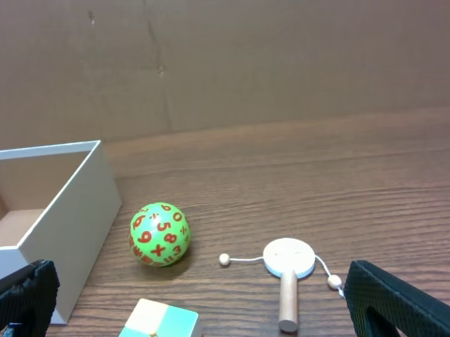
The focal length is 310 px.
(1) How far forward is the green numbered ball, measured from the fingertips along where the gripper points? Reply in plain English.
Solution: Only counting the approach direction, the green numbered ball is forward of the fingertip plane by 17.2 cm.
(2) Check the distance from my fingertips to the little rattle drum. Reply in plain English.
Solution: The gap from the gripper tips to the little rattle drum is around 23.5 cm.
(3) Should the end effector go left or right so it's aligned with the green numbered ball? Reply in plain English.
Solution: Relative to the end effector, the green numbered ball falls on the left.
